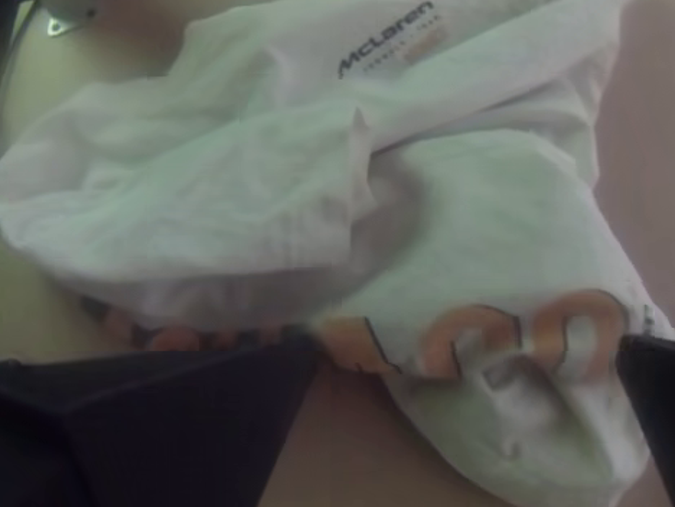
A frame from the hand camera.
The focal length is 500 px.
Let me know the depth of the spot at pixel <633, 436>. Roughly is fine.
=> 24 cm
Let me know the depth of the spot at pixel <108, 330>. Roughly is fine.
=> 30 cm
Let me know the depth of the spot at pixel <635, 59>. Roughly is fine.
=> 34 cm
